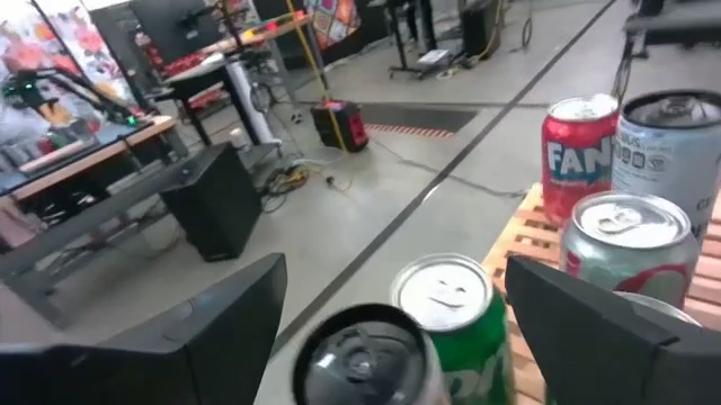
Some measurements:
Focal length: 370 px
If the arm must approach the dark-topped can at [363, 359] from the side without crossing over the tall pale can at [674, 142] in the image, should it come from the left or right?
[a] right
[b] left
[b] left
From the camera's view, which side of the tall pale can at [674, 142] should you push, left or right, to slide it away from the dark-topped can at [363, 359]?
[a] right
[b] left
[b] left
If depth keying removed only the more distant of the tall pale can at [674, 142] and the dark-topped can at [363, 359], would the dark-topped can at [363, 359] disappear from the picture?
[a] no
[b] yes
[a] no
